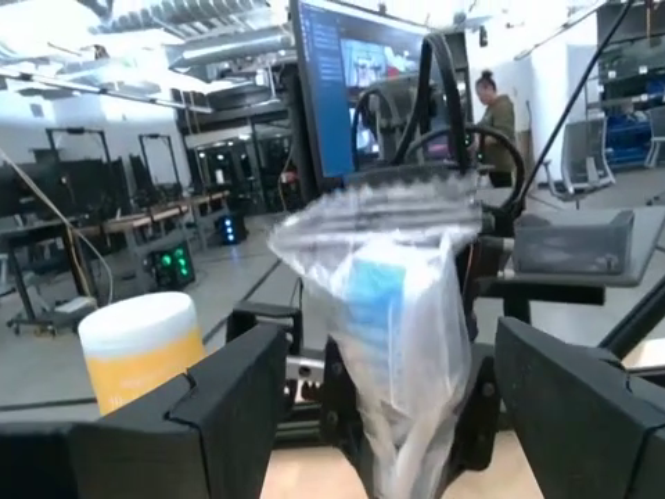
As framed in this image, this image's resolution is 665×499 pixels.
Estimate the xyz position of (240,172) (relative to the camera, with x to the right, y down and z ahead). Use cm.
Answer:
(-118.3, -99.3, 585.2)

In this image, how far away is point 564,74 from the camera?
5178 millimetres

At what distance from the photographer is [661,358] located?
564 millimetres

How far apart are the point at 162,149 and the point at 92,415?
12.597ft

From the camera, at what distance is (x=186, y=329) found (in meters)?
0.437

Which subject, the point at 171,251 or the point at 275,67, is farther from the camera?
the point at 275,67

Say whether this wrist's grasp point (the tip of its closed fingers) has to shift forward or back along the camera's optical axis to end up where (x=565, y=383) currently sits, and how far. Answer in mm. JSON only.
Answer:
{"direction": "back", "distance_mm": 34}

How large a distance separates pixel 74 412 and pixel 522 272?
8.704 feet

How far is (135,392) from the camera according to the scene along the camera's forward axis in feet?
1.337

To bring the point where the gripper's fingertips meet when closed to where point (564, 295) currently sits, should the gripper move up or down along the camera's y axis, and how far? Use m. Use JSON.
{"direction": "down", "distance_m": 0.061}

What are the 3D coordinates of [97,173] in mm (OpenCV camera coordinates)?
(-2349, -757, 4560)

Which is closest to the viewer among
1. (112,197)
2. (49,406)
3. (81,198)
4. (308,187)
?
(308,187)

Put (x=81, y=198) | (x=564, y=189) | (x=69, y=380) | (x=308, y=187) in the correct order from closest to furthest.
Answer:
(x=308, y=187) < (x=69, y=380) < (x=564, y=189) < (x=81, y=198)

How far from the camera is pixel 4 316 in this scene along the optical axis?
4.715 m

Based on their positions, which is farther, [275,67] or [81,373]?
[275,67]

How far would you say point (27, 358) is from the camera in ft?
11.544

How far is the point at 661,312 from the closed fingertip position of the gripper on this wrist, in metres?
0.468

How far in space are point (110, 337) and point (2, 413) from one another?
9.865 feet

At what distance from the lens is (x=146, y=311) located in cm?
44.0

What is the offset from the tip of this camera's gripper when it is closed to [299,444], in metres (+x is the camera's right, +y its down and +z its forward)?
(-0.052, 0.209, 0.417)

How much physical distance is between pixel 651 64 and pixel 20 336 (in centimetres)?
723.1

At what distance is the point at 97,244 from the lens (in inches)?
170.69

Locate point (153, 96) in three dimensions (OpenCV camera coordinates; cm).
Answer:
(-223.5, -191.3, 567.2)

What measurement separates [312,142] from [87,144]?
508.3 cm

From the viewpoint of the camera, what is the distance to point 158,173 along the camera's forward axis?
18.135ft

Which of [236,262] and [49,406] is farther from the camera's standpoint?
[236,262]

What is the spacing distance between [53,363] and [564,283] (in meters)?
3.643
